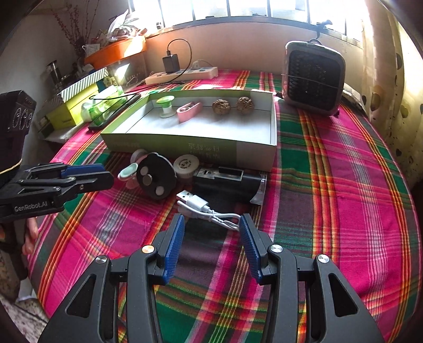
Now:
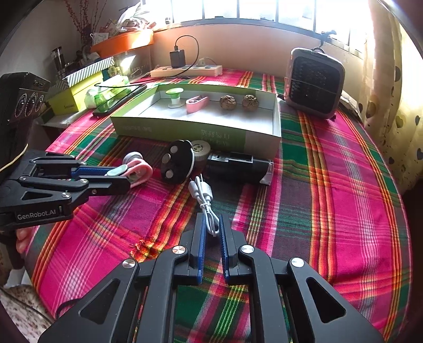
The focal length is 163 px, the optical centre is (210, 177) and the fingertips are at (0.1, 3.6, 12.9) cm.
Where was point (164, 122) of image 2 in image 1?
[151, 137]
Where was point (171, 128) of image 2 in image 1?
[158, 143]
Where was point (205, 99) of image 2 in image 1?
[197, 105]
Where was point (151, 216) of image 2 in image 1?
[140, 239]
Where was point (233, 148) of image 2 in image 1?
[224, 160]
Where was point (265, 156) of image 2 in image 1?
[259, 168]
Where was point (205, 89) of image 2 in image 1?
[197, 94]
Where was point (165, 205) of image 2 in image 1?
[153, 227]
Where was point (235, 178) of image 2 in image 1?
[226, 197]
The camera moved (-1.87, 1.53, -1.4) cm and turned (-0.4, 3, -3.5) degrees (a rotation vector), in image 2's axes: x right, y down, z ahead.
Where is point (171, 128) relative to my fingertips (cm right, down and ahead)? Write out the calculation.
Match in image 1: (158, 143)
Lens distortion: small
Without the rotation = (158, 143) rotated by (0.4, -3, 3.5) degrees = (151, 138)
Disparity in x = 151 - 171 = -20 px
Pixels from centre = 151 - 210 = -59 px
Depth = (focal length * move right - pixels from centre * move ahead) / disparity = (163 * (-1.87) - (-59) * (-1.4)) / (-20) = (-304.81 - 82.6) / (-20) = -387.41 / (-20) = 19.4 cm
Right of the camera: about -4.9 cm
Down from the camera: about -6.1 cm
Offset = (right, down, depth) - fingertips = (-4.9, -6.1, 19.4) - (0.1, 3.6, 12.9) = (-5.0, -9.7, 6.5) cm
Between the fingers? no
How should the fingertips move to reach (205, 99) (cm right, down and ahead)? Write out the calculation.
Match in image 1: (197, 105)
Lens distortion: small
Without the rotation = (197, 105) rotated by (0.4, -3, 3.5) degrees = (193, 102)
Disparity in x = 193 - 205 = -12 px
Pixels from centre = 193 - 210 = -17 px
Depth = (focal length * move right - pixels from centre * move ahead) / disparity = (163 * (-1.87) - (-17) * (-1.4)) / (-12) = (-304.81 - 23.8) / (-12) = -328.61 / (-12) = 27.4 cm
Right of the camera: about -0.9 cm
Down from the camera: about -14.3 cm
Offset = (right, down, depth) - fingertips = (-0.9, -14.3, 27.4) - (0.1, 3.6, 12.9) = (-1.0, -17.9, 14.5) cm
Between the fingers? no
